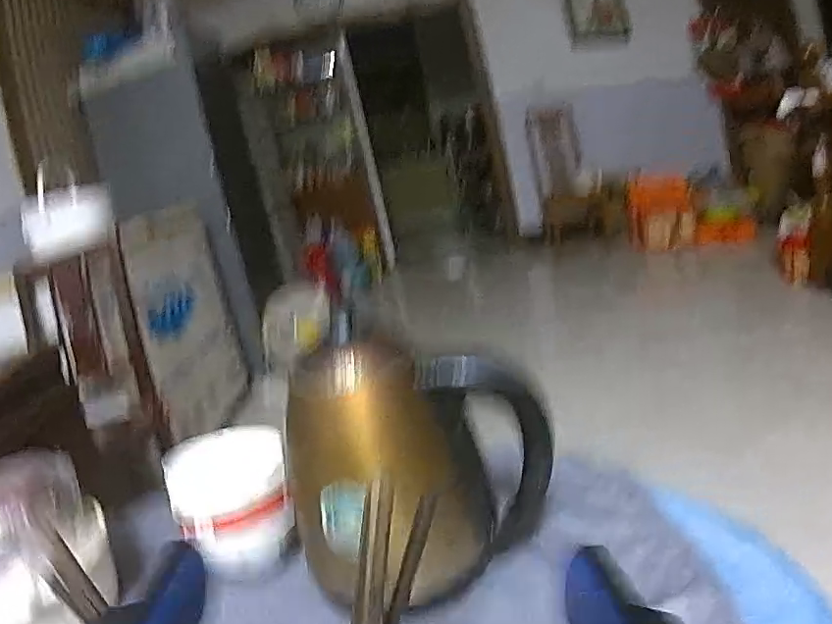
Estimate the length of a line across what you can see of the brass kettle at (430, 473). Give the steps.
Real size ≈ 19.5 cm
Edge pixels: (289, 469), (550, 477)
Apparent size = √((550 - 289)² + (477 - 469)²) = 261 px
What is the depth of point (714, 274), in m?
2.922
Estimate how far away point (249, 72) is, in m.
4.094
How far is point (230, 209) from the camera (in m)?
2.719
